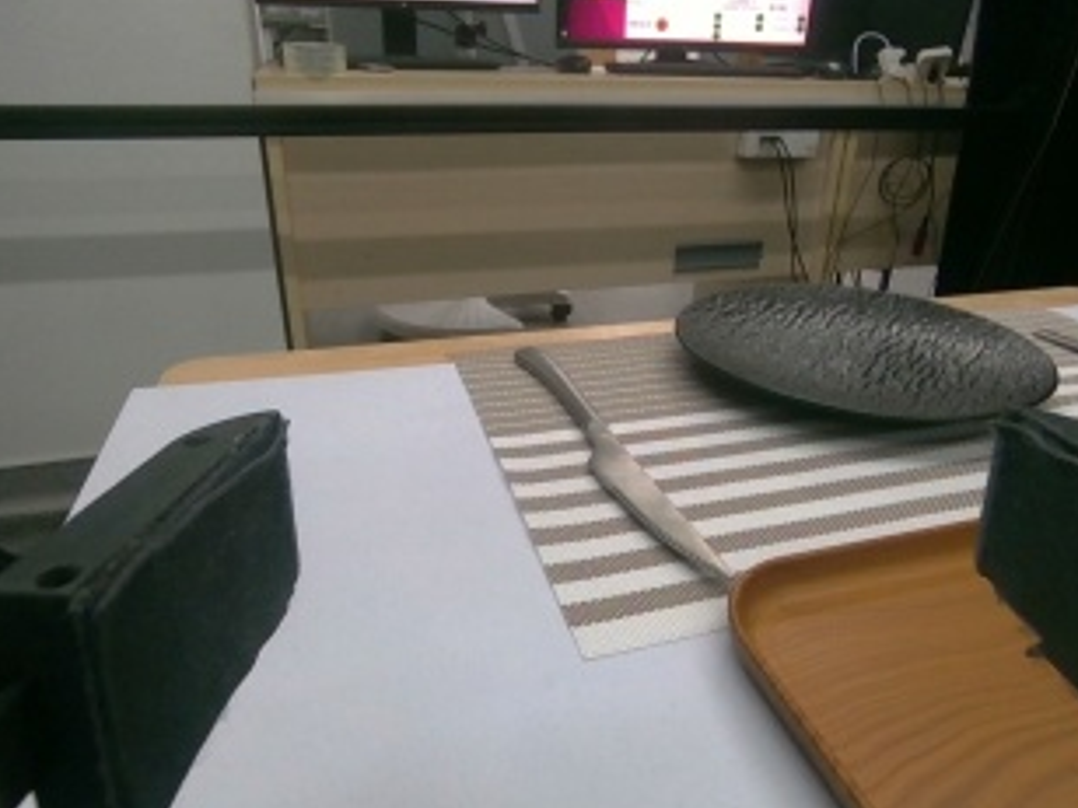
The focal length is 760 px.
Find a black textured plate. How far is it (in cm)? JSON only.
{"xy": [862, 351], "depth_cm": 45.7}
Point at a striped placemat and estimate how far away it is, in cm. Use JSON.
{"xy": [789, 484], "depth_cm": 33.1}
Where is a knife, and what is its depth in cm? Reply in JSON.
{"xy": [614, 470], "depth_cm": 33.1}
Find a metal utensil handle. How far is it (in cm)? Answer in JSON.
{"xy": [533, 362], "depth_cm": 44.2}
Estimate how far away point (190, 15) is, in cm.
115.6
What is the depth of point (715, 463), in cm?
34.7
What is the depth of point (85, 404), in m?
1.337
